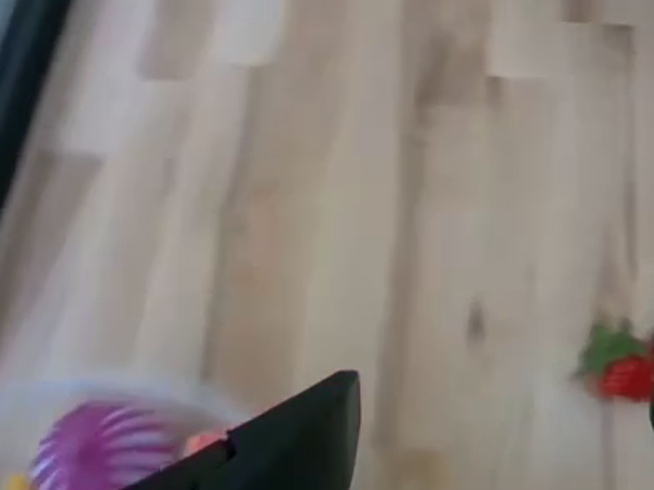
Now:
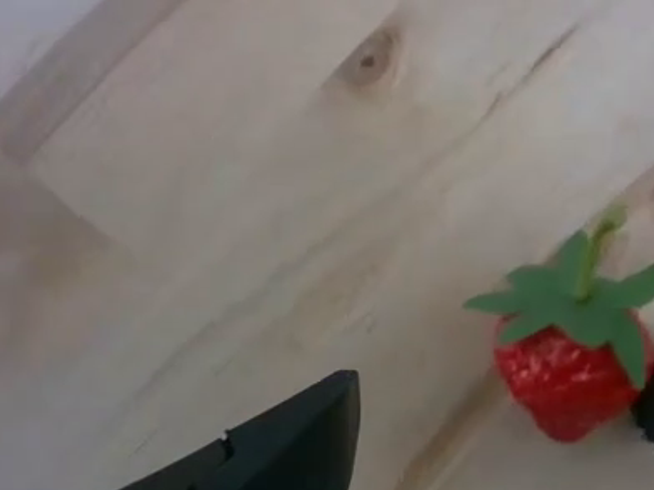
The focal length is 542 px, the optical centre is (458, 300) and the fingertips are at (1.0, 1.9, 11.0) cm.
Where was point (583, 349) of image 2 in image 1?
[624, 360]
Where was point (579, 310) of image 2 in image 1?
[613, 351]
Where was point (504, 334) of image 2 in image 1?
[595, 378]
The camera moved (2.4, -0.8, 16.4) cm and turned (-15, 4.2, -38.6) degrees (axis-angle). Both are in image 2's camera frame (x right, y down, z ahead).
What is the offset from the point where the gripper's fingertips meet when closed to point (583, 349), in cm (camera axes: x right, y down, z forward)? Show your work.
Match in image 1: (624, 360)
Lens distortion: small
With the camera's turn undone = (624, 360) rotated by (15, -4.2, 38.6) degrees = (556, 303)
Parallax in y = 303 − 349 = -46 px
Pixels from centre = 303 − 300 = 3 px
Depth = (focal length × move down − pixels from centre × move ahead) / parallax = (542 × (-0.8) − 3 × 16.4) / (-46) = (-433.6 − 49.2) / (-46) = -482.8 / (-46) = 10.5 cm
Right of the camera = (x − centre x) × depth / focal length = (583 − 458) × 10.5 / 542 = 2.4 cm
Down from the camera = (y − centre y) × depth / focal length = (349 − 300) × 10.5 / 542 = 0.9 cm
From the fingertips = (right, down, depth) − fingertips = (2.4, 0.9, 10.5) − (1.0, 1.9, 11.0) = (1.4, -1.0, -0.5) cm
Between the fingers? maybe
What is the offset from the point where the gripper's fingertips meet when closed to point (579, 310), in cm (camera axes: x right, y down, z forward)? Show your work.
Match in image 1: (613, 351)
Lens distortion: small
With the camera's turn undone = (613, 351) rotated by (15, -4.2, 38.6) degrees = (554, 290)
Parallax in x = 554 − 579 = -25 px
Pixels from centre = 554 − 458 = 96 px
Depth = (focal length × move right − pixels from centre × move ahead) / parallax = (542 × 2.4 − 96 × 16.4) / (-25) = (1300.8 − 1574.4) / (-25) = -273.6 / (-25) = 10.9 cm
Right of the camera = (x − centre x) × depth / focal length = (579 − 458) × 10.9 / 542 = 2.4 cm
Down from the camera = (y − centre y) × depth / focal length = (310 − 300) × 10.9 / 542 = 0.2 cm
From the fingertips = (right, down, depth) − fingertips = (2.4, 0.2, 10.9) − (1.0, 1.9, 11.0) = (1.4, -1.7, -0.1) cm
Between the fingers? maybe
